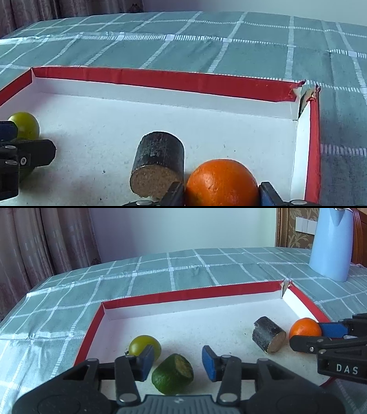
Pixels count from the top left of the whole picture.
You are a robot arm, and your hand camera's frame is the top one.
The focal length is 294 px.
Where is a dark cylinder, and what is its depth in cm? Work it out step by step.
Position in the image: (157, 164)
Edge pixels: (134, 161), (184, 169)
Apparent size = √((184 - 134)² + (169 - 161)²) = 51 px
Real size ≈ 3.2 cm
Distance = focal length × real size / apparent size = 294 × 3.2 / 51 = 18.4 cm
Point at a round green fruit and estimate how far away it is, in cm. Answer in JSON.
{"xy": [26, 122], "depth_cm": 22.3}
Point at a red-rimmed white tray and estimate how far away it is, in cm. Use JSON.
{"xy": [161, 77], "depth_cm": 27.2}
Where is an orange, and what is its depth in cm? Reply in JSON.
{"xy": [222, 197], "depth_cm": 12.3}
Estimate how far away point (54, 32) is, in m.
0.543
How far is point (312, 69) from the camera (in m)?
0.346
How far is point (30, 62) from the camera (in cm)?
41.0
